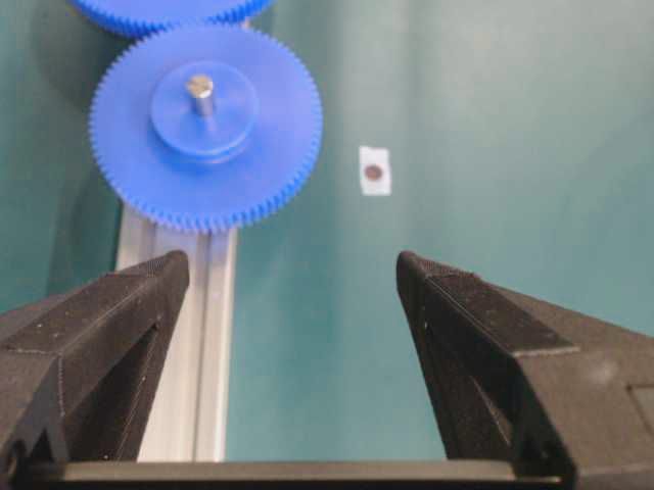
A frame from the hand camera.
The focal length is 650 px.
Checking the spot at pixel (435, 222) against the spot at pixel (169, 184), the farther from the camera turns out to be the spot at pixel (435, 222).
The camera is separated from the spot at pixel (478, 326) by 112 millimetres.
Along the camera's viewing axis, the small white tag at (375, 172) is 392 millimetres out.
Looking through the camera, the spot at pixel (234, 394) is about 343 millimetres away.
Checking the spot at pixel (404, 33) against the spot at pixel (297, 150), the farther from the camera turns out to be the spot at pixel (404, 33).
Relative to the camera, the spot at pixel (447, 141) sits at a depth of 402 millimetres.
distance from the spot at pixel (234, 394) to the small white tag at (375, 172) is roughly 154 millimetres
